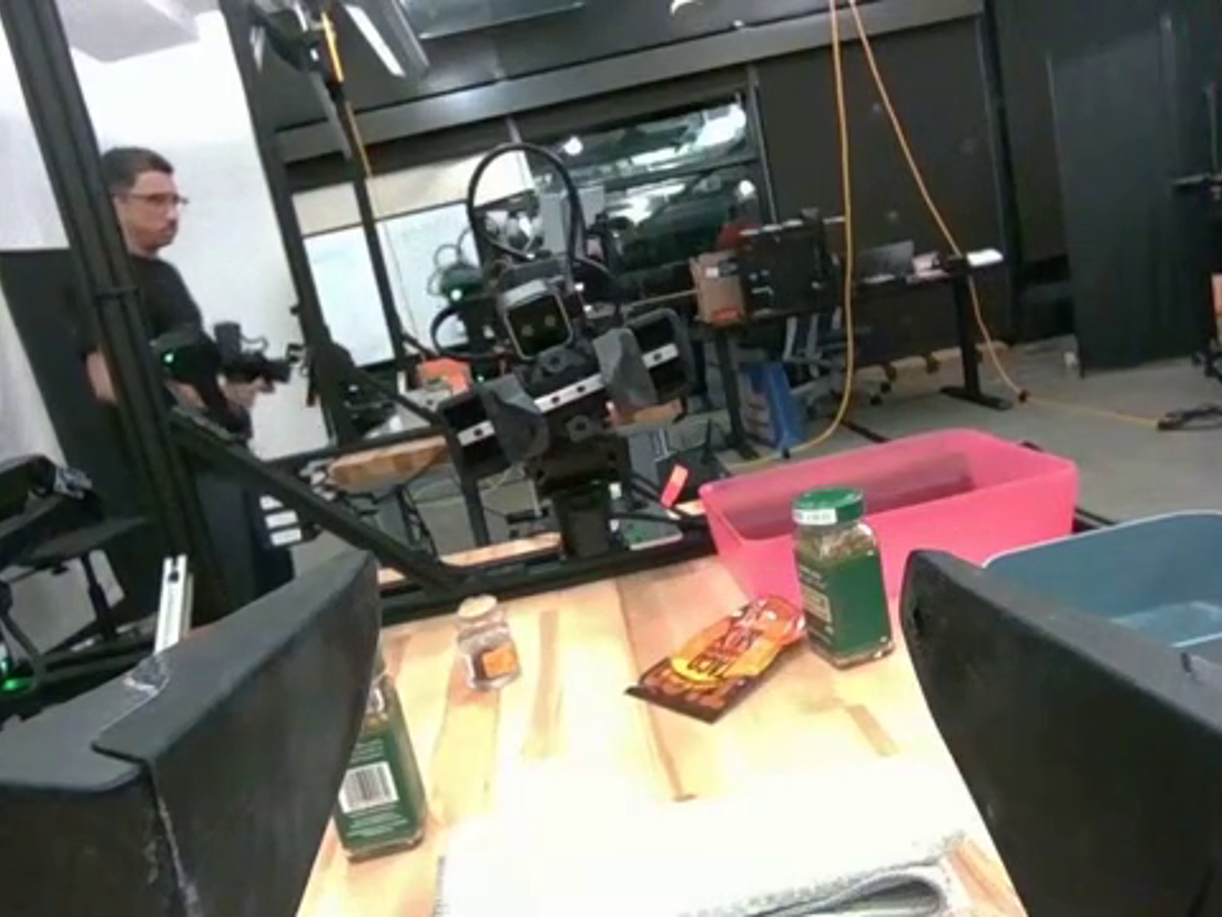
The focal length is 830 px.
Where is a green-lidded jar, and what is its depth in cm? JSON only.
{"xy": [836, 546], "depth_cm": 50.5}
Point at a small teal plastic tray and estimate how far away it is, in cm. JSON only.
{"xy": [1215, 582], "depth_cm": 48.1}
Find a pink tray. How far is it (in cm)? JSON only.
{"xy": [1001, 495], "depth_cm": 58.9}
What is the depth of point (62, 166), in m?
0.706
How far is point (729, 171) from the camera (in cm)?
363.1
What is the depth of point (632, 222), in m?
3.676
